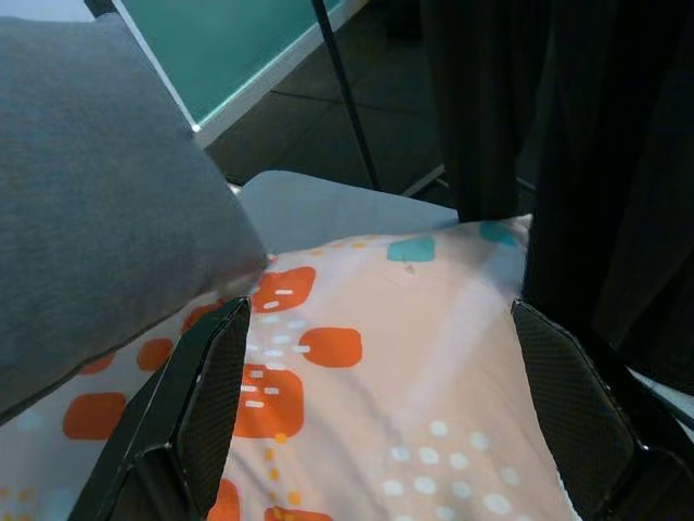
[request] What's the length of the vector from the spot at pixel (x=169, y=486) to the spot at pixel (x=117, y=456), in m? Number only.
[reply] 0.010
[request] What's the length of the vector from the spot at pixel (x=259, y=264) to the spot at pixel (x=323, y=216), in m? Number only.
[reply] 0.150
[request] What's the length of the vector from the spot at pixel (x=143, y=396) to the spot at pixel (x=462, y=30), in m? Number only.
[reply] 0.313
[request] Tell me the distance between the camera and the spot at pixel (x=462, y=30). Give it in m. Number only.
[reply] 0.305
